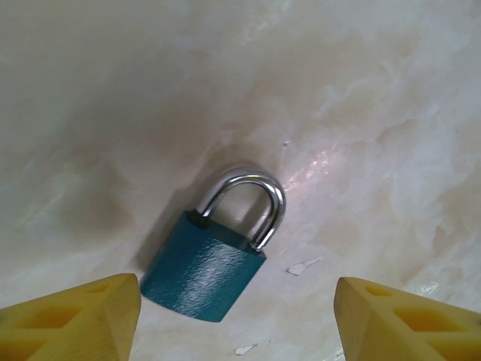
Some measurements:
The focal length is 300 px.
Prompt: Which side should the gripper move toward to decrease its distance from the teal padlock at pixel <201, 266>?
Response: left

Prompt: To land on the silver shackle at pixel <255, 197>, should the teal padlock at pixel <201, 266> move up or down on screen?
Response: up

